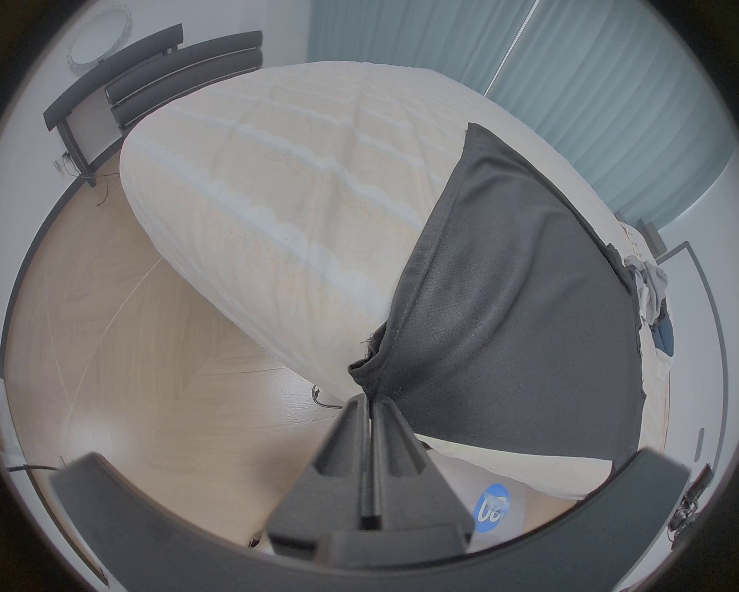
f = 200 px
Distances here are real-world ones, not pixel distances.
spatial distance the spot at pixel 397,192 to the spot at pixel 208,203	5.9 in
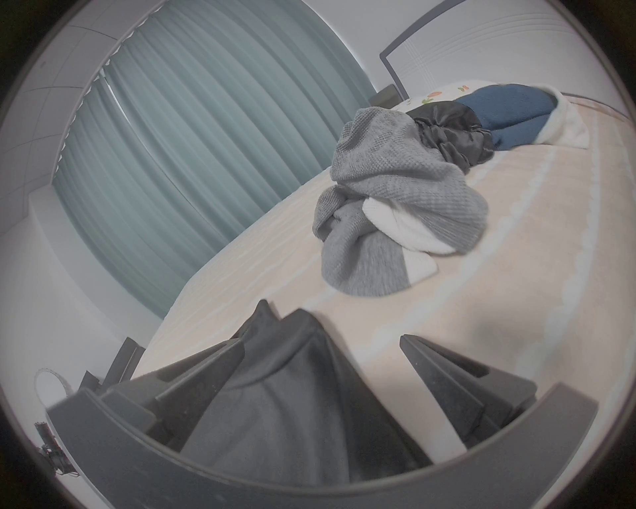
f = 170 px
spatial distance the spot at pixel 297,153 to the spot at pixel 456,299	53.2 in
